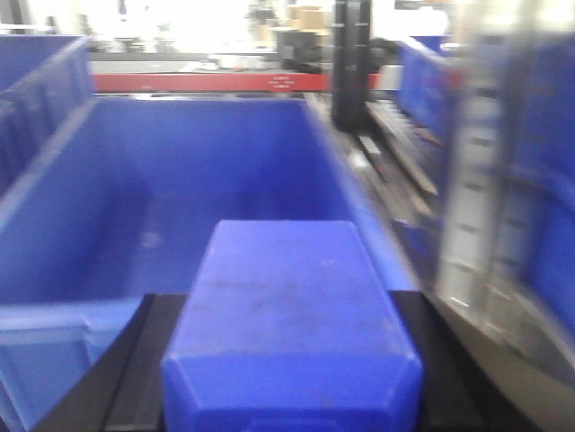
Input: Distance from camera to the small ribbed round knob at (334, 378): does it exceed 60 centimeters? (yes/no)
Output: I don't see a small ribbed round knob.
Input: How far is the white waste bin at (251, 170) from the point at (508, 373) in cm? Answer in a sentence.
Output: I can't find the white waste bin in this picture.
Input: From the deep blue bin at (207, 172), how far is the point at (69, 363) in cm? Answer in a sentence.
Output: I'd say 47.8 centimeters.
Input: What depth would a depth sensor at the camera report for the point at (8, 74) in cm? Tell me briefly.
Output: Roughly 106.5 centimeters.
